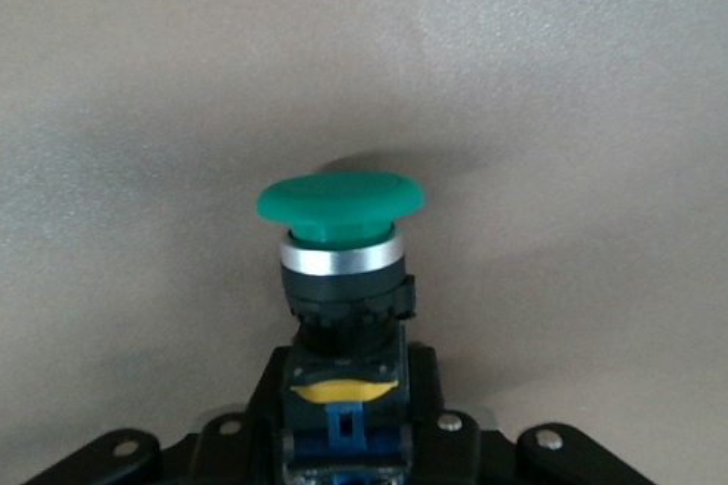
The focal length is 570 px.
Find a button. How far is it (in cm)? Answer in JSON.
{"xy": [341, 204], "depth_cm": 12.5}
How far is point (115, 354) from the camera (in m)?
0.163
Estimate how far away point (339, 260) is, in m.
0.124
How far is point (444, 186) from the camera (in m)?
0.154
